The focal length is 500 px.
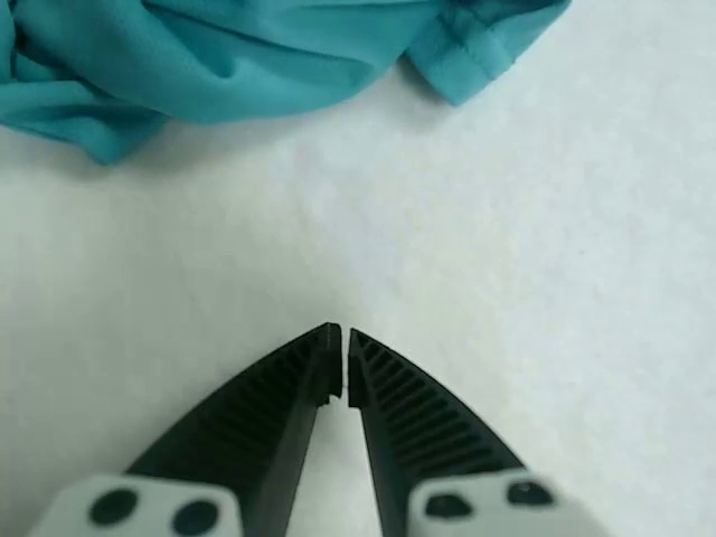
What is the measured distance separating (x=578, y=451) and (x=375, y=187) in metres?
0.093

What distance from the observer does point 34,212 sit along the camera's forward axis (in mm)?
143

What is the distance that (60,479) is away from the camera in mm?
135

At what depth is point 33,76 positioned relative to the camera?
0.436ft

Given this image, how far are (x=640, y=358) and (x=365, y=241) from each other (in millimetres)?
85

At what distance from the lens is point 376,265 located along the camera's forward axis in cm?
14.4

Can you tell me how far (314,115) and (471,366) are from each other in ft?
0.279

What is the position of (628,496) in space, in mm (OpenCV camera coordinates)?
(71, 62, 139)

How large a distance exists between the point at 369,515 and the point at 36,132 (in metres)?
0.136

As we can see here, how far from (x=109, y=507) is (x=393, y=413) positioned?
49mm

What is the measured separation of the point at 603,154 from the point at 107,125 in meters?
0.142

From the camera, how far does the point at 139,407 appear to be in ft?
0.454

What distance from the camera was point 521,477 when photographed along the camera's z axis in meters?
0.078

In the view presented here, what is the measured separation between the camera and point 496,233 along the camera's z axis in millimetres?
146

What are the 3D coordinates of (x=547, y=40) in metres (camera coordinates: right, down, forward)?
(0.053, -0.068, 0.151)

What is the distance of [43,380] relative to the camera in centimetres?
13.9

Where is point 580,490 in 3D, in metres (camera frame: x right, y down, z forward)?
(0.058, 0.061, 0.139)

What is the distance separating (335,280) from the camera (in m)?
0.144
